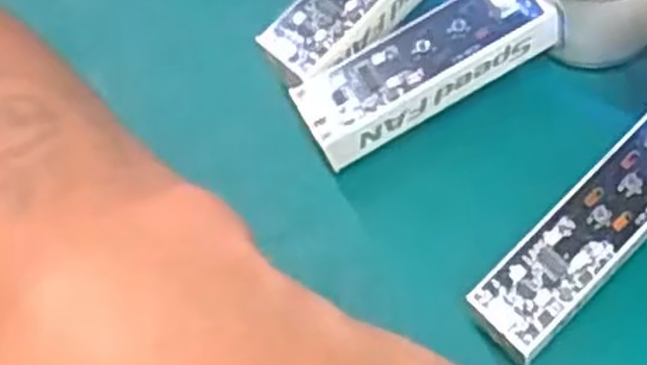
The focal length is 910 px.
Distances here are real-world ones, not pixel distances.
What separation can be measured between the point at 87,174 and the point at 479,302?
5.57 inches

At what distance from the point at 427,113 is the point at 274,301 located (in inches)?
6.95

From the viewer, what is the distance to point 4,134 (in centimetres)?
20.5

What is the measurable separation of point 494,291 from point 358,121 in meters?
0.077

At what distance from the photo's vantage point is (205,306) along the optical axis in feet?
0.530

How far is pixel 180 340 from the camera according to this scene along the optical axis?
15.7 cm

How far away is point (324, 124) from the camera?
0.319m

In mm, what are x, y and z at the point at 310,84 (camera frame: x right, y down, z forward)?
(-4, -35, 324)

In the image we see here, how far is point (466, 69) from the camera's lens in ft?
1.054

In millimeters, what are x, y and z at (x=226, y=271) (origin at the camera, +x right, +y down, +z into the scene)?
(-17, 16, 167)

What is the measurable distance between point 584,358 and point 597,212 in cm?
4.9

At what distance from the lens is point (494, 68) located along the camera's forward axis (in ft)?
1.078

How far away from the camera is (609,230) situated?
285 millimetres

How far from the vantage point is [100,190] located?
0.602ft

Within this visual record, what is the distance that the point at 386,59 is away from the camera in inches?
12.68

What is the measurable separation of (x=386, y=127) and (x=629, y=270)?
0.320ft

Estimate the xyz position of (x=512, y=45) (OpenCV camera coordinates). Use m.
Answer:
(0.068, -0.049, 0.323)
